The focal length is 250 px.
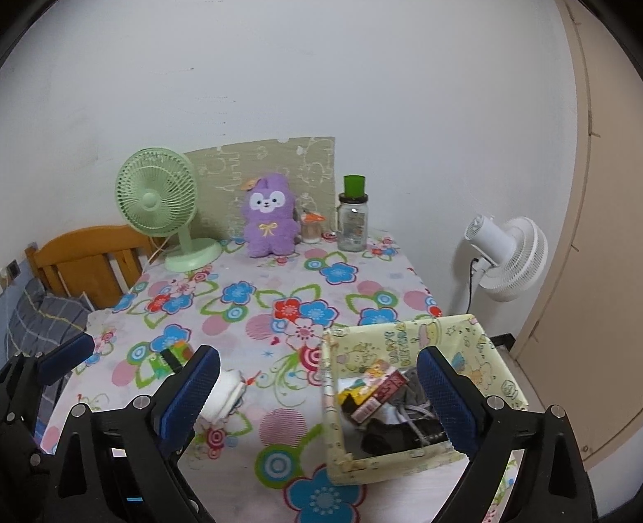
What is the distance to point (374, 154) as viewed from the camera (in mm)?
664

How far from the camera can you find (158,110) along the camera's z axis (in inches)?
20.93

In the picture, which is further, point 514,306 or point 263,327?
point 514,306

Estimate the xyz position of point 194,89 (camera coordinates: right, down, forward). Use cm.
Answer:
(-34.6, -48.6, 52.4)

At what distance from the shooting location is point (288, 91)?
0.564 m

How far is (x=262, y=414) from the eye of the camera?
0.270m

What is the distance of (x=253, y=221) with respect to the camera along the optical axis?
0.617 meters

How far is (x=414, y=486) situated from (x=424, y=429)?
69mm

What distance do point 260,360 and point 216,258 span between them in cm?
38.0

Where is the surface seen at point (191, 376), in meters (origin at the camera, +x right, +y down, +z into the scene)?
(-0.052, 0.045, 0.084)

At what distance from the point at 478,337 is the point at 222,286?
486 mm

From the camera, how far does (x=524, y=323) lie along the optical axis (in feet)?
3.429

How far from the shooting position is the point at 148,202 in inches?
17.38

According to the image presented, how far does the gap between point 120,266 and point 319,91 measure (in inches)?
34.76

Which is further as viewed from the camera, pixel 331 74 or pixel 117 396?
pixel 331 74

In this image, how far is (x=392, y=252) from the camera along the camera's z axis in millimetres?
638

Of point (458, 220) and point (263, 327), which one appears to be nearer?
point (263, 327)
